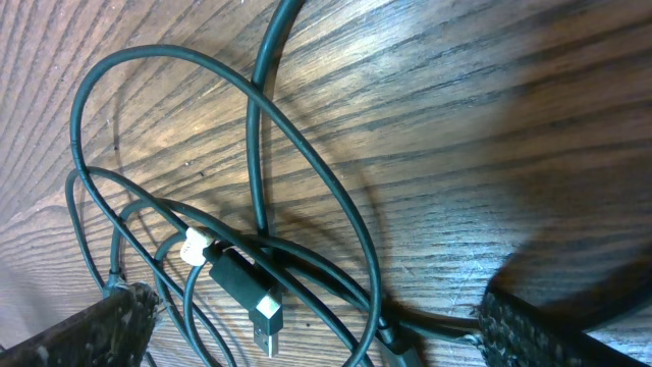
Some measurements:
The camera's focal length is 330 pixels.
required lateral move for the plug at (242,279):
left
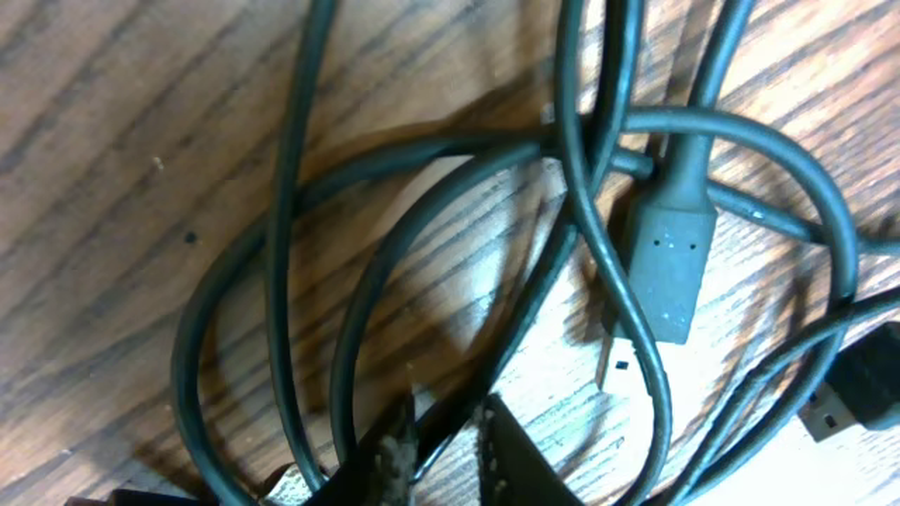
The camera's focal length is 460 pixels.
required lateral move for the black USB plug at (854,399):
right
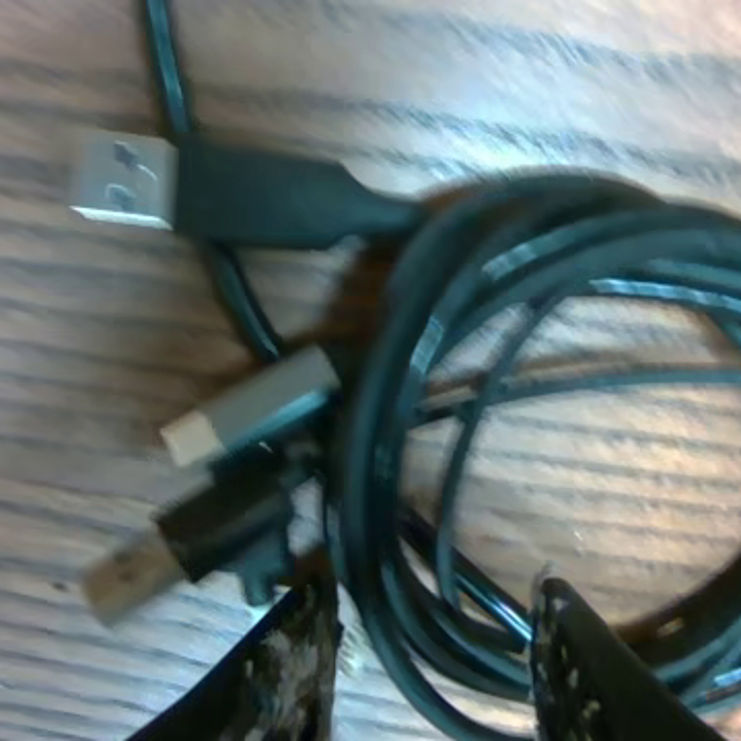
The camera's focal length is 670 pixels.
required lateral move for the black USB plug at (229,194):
left
